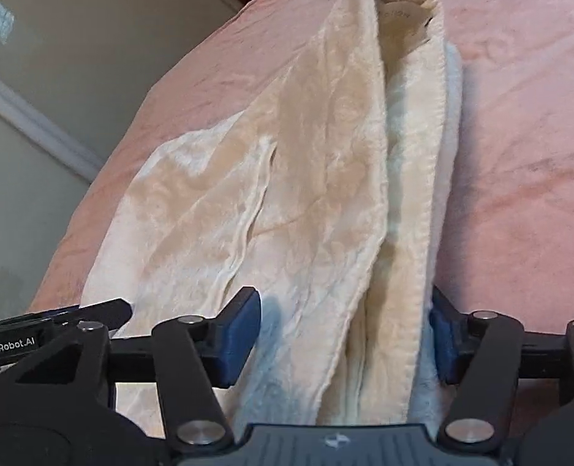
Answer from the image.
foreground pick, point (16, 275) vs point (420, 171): Point (420, 171).
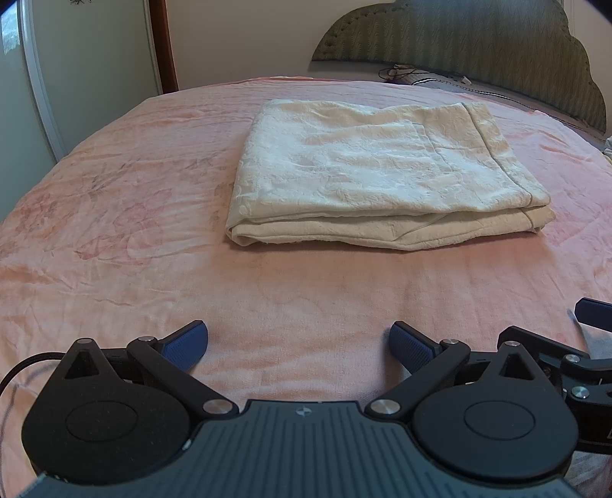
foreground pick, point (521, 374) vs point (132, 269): Point (521, 374).
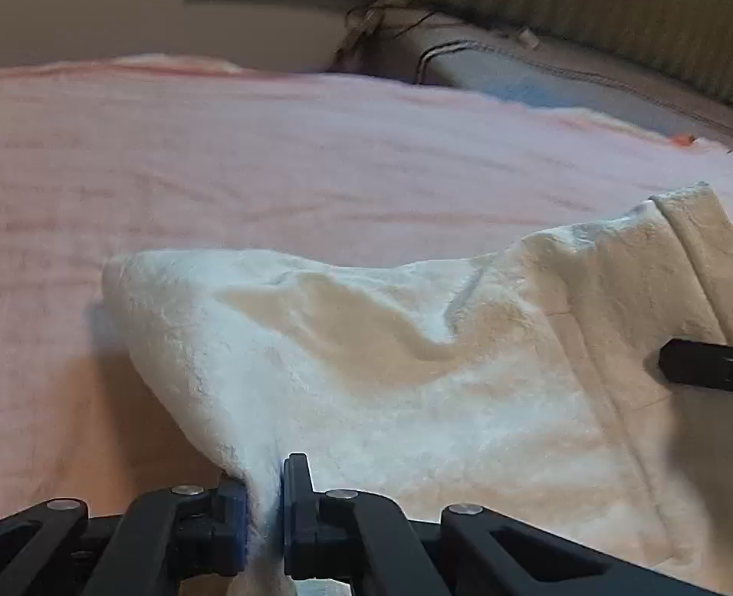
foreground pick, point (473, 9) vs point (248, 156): Point (248, 156).
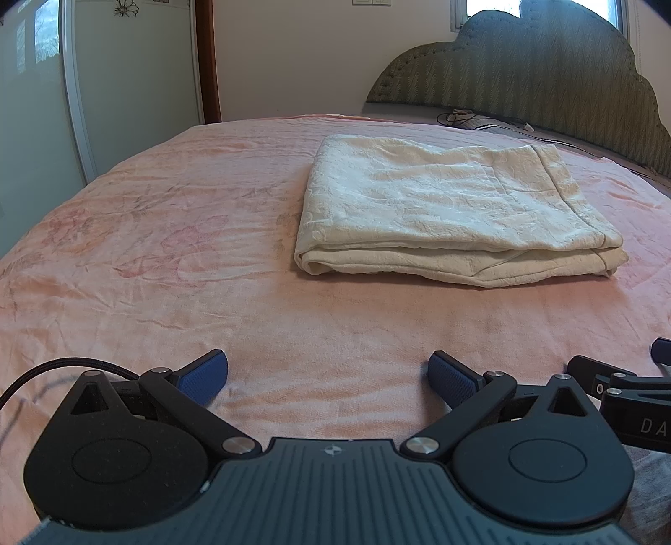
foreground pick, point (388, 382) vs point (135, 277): Point (388, 382).
